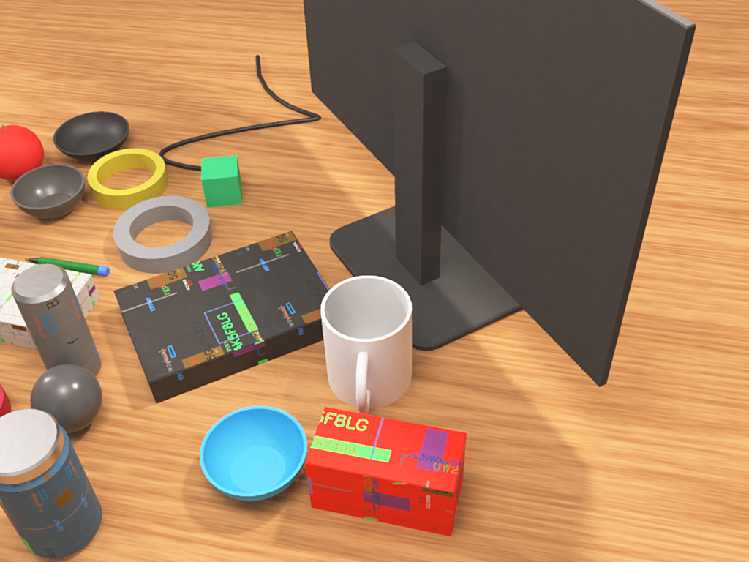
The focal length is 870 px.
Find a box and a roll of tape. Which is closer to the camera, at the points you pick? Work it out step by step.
Box: pixel (386, 470), depth ≈ 73.5 cm
Roll of tape: pixel (167, 254), depth ≈ 100.8 cm
Compare the depths: 73.5 < 100.8
Closer to the camera: box
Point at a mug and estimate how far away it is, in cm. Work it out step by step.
Position in the image: (368, 358)
Edge pixels: (325, 345), (411, 345)
Size in the image = 411 − 325 = 86 px
Physical size ≈ 8.3 cm
Depth = focal length × physical size ÷ size in the image = 870 × 8.3 ÷ 86 = 84.0 cm
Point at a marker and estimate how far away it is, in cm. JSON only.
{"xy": [73, 265], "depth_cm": 101.8}
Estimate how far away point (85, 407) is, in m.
0.829
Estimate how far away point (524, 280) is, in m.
0.822
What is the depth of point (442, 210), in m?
0.919
